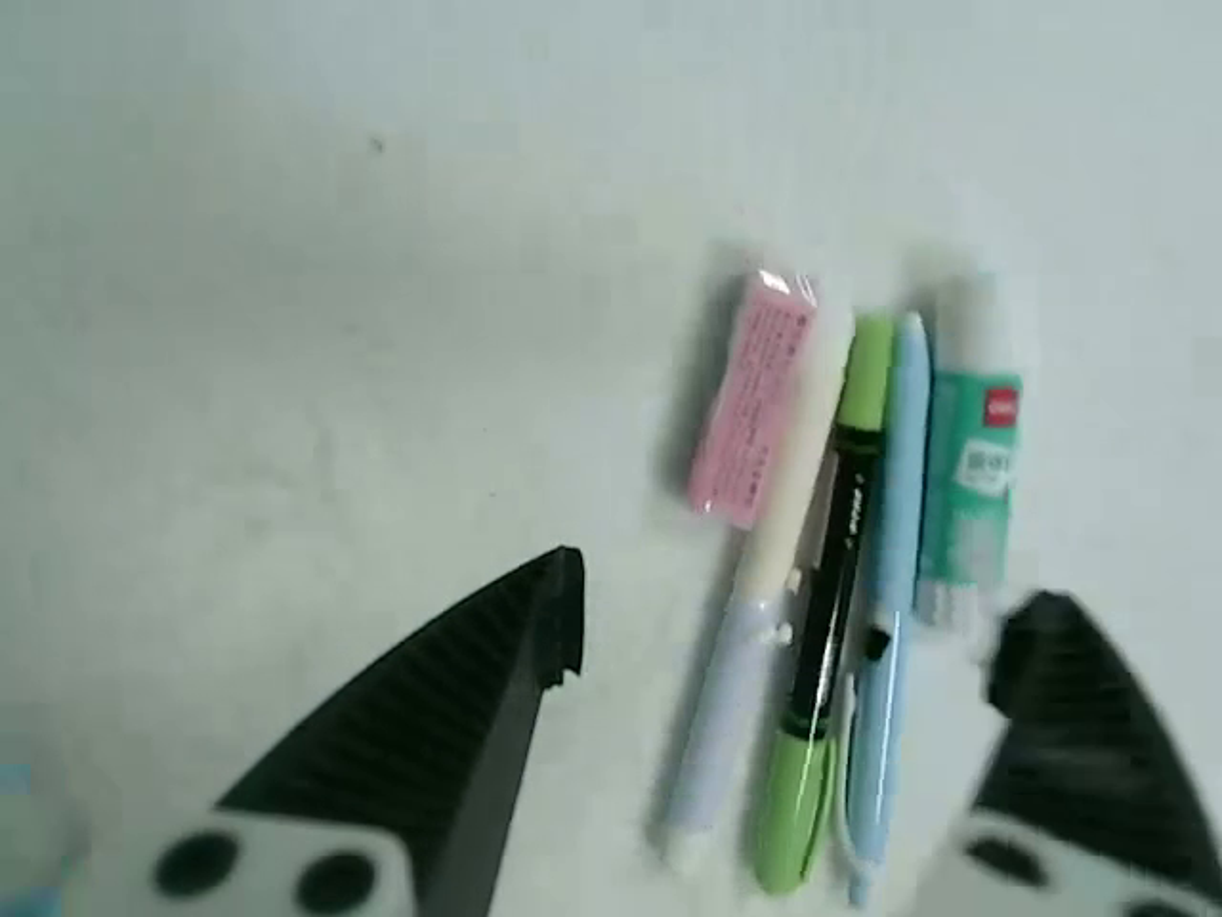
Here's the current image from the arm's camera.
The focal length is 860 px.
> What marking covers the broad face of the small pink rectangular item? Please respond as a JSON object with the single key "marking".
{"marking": "lines of small printed text"}
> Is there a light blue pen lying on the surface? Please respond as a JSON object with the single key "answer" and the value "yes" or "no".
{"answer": "yes"}
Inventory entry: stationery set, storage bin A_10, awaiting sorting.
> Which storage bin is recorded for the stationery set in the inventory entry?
Bin A_10
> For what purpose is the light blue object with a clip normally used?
Writing or drawing
